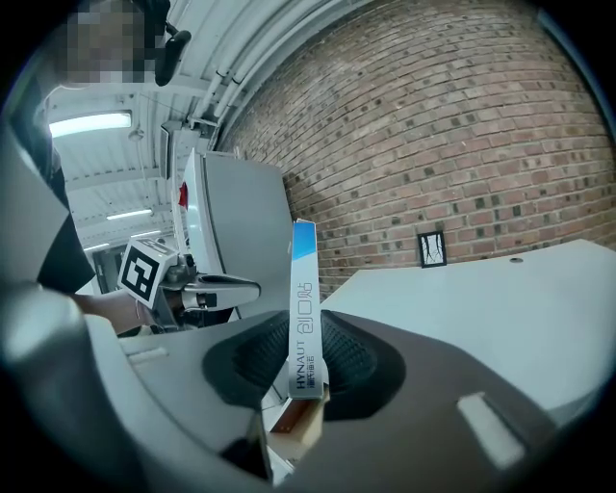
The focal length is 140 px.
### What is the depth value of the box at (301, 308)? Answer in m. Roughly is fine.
0.10 meters from the camera.

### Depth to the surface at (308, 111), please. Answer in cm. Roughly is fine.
It's about 78 centimeters away.

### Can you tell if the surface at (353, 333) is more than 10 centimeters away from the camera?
no

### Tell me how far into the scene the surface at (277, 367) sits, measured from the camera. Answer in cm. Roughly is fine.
I'd estimate 8 centimeters.

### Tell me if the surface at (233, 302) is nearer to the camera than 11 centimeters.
no

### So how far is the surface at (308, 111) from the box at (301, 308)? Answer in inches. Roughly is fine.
They're about 45 inches apart.

